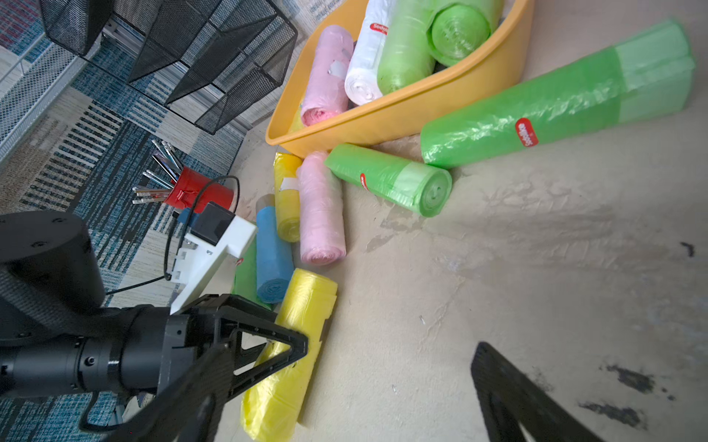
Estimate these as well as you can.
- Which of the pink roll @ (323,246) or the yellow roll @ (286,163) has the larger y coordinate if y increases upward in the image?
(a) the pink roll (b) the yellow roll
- b
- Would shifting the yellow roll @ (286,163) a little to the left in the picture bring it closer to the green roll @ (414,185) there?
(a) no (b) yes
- a
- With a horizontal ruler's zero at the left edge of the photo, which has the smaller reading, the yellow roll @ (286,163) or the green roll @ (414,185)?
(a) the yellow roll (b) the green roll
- a
